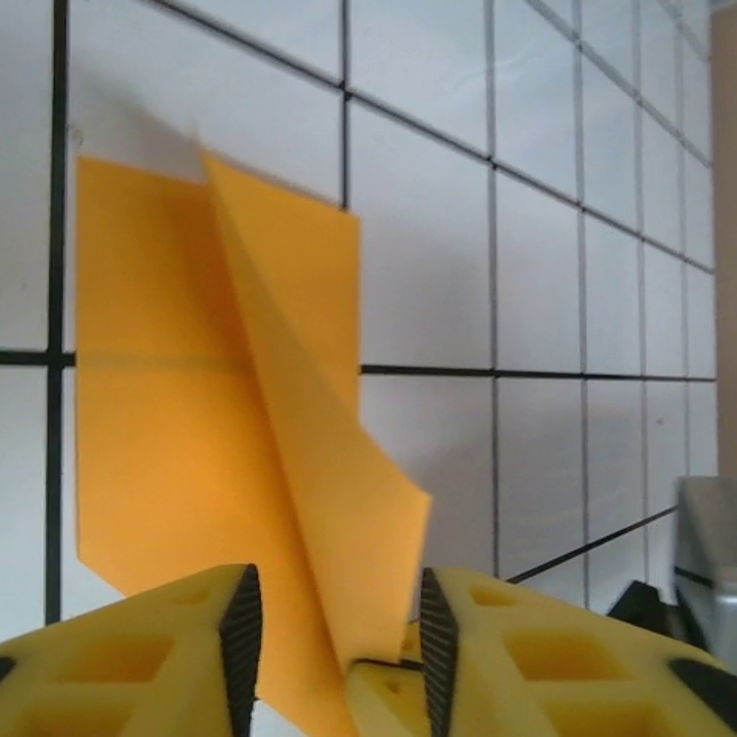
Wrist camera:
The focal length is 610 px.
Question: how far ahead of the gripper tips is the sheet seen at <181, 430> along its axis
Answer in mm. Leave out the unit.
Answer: 75

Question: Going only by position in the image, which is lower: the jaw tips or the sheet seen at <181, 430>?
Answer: the jaw tips

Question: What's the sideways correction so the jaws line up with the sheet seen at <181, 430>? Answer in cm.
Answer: left: 4.3

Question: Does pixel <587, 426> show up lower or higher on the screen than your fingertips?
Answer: higher

